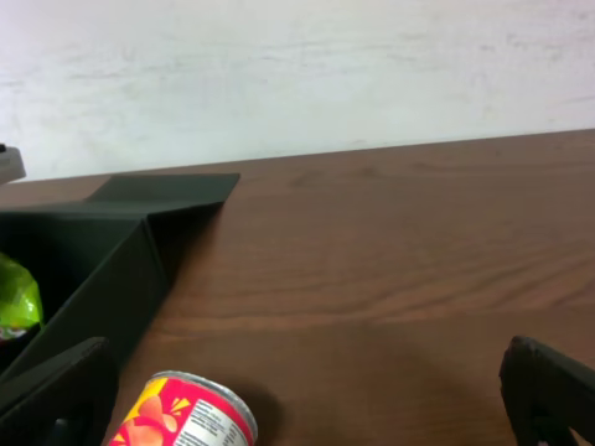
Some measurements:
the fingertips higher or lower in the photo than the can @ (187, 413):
higher
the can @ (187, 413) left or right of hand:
left
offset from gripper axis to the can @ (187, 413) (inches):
left by 2.2 and down by 3.6
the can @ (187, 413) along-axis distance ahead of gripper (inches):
2.5
